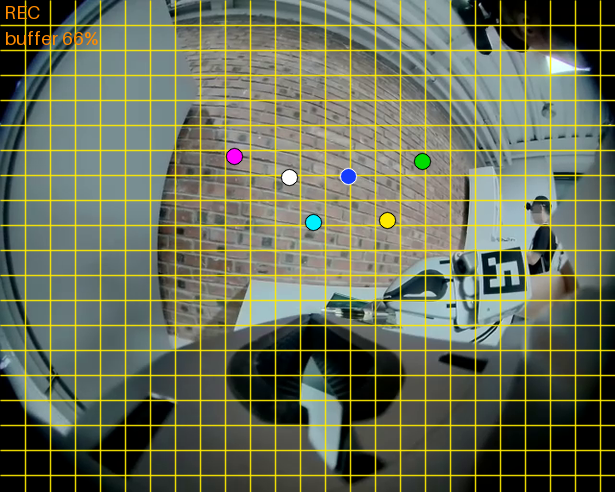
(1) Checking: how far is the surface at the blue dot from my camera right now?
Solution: That's 635 mm.
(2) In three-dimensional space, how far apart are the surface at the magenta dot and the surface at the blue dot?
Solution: Just about 507 mm.
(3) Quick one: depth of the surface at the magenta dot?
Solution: Roughly 489 mm.
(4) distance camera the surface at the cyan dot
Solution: Looks like 623 mm.
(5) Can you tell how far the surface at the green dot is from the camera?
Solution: Looks like 766 mm.
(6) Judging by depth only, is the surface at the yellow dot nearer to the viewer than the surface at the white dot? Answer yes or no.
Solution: no
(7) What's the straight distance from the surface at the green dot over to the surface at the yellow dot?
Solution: Best guess: 568 mm.
